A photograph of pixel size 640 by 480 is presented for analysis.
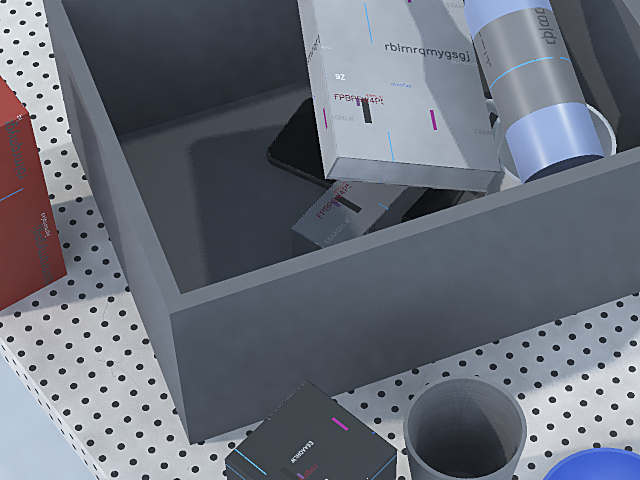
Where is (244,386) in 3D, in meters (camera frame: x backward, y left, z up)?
(-1.216, 0.052, -0.102)

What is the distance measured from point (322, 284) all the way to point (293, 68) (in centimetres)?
32.6

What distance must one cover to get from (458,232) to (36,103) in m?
0.440

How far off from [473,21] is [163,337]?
0.312m

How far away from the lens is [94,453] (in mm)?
1249

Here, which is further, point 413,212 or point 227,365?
point 413,212

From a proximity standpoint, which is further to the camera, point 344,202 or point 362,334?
point 344,202

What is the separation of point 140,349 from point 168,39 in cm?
24.1

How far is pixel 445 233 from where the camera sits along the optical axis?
1160 millimetres

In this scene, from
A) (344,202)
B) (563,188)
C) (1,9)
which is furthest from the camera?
(1,9)

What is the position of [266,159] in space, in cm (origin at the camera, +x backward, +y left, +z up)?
(-139.9, 4.3, 6.4)

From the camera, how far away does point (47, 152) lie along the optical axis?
55.54 inches

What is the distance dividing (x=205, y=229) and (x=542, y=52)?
0.308 metres

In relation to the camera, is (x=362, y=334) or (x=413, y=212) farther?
(x=413, y=212)

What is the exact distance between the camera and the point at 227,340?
3.815 ft

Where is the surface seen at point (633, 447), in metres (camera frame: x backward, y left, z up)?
(-1.244, -0.222, -0.147)

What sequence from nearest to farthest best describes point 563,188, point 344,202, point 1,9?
point 563,188 → point 344,202 → point 1,9

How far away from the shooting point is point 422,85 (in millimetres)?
1272

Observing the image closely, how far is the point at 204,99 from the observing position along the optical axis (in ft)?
4.656

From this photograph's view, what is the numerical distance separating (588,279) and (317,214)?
207mm

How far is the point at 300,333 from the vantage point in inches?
46.84

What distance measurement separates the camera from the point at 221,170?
54.84 inches

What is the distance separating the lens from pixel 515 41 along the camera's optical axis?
121.5cm
